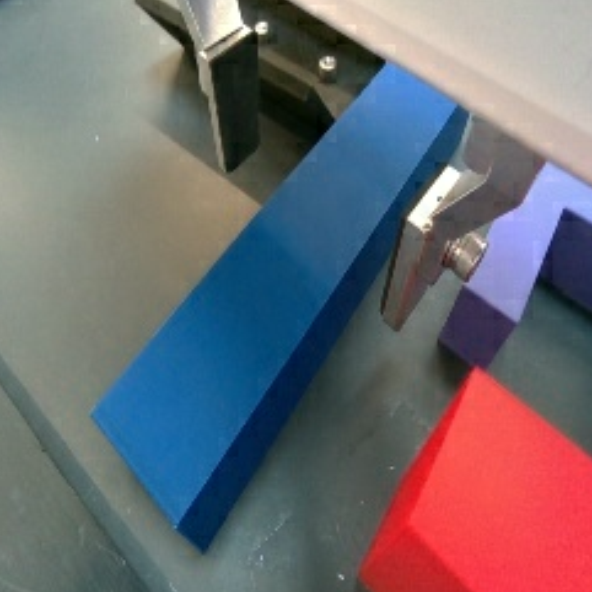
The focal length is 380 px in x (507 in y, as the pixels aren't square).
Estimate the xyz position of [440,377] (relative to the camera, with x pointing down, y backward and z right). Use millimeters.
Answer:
(24, -154, 58)

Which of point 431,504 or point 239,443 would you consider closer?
point 431,504

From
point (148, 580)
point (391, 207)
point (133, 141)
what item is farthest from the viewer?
point (133, 141)

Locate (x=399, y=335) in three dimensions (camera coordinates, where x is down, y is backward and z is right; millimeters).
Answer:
(12, -162, 43)

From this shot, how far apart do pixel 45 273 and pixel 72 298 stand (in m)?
0.02

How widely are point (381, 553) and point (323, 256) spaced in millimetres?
71

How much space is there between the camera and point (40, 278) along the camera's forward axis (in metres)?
0.17

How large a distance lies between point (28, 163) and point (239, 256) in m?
0.15

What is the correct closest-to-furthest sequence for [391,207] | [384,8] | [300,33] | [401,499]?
1. [384,8]
2. [401,499]
3. [391,207]
4. [300,33]

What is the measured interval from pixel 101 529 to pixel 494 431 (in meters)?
0.12

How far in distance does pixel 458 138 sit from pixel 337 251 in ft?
0.35

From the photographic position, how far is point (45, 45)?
0.843 feet

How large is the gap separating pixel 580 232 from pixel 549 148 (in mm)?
123

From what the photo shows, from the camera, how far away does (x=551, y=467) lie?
0.236 feet

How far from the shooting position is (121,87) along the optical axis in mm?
236

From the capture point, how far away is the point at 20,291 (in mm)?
171

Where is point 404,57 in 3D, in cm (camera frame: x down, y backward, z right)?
(-3.1, -6.7, 1.9)

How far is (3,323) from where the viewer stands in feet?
0.54

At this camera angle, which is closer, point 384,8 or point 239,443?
point 384,8

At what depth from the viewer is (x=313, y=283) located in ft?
0.42

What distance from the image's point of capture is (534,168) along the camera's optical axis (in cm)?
8.4

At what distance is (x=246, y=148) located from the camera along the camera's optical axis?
0.18 metres

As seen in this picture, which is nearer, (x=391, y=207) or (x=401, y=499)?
(x=401, y=499)
